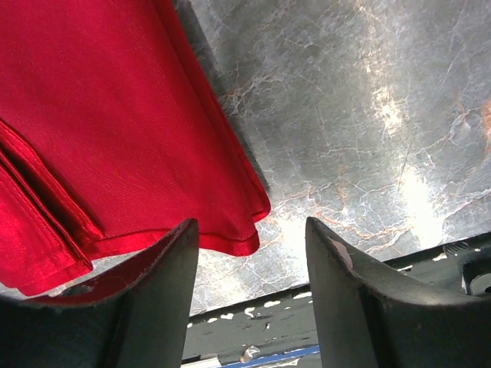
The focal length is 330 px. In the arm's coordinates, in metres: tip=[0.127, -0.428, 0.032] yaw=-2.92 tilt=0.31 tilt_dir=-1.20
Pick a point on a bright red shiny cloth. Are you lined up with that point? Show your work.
Bright red shiny cloth: at (83, 149)
Where the gripper would land: (251, 206)
Error right in the image ≈ -0.078 m
Error up in the image ≈ 0.029 m
Image right, in the arm's axes = (cos(yaw), sin(yaw)) = (cos(-2.92), sin(-2.92)) = (-0.976, -0.220)
Image up, in the arm's axes = (-sin(yaw), cos(yaw)) = (0.220, -0.976)
Move = error right × image right + error up × image up = -0.078 × (-0.976, -0.220) + 0.029 × (0.220, -0.976) = (0.083, -0.011) m
Target = tip + move = (0.127, -0.428) + (0.083, -0.011) = (0.210, -0.439) m
Distance to move = √(0.083² + (-0.011)²) = 0.084 m
Lined up (within 0.02 m)? 0.084 ≥ 0.02, so no
